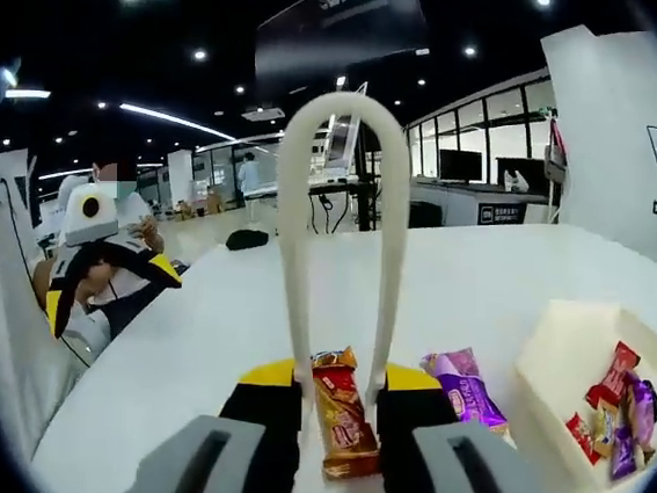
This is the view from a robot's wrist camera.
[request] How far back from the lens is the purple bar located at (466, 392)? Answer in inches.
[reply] 4.4in
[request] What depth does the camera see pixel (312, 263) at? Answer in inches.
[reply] 15.5in
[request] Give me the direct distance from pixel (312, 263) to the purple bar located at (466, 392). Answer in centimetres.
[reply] 30.9cm
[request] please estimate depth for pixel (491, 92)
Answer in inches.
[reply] 103.6in
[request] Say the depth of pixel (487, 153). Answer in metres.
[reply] 3.176m
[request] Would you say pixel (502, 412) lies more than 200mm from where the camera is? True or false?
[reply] False
